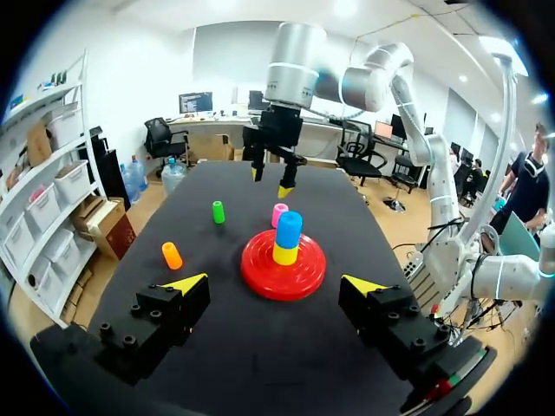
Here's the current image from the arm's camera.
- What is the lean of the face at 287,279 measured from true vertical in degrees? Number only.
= 86
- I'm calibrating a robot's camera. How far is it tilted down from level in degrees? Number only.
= 33
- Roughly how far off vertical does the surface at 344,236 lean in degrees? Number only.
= 90
